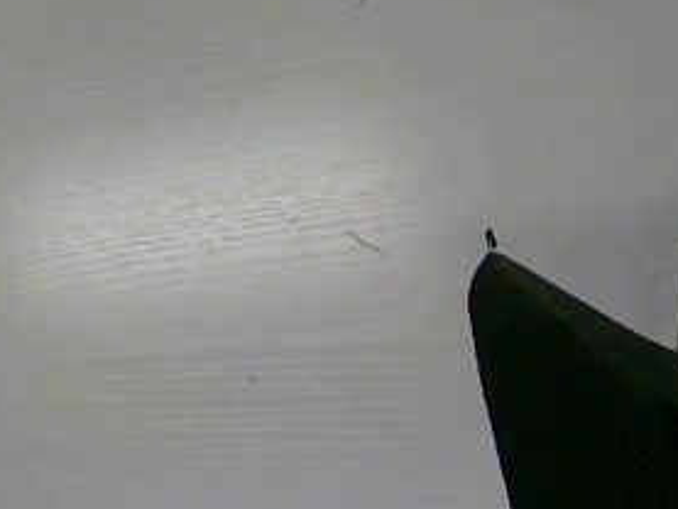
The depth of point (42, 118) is 40.9 cm.
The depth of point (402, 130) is 37.3 cm.
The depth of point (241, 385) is 39.5 cm.
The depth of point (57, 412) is 41.6 cm.
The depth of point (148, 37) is 39.5 cm.
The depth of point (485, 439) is 37.2 cm.
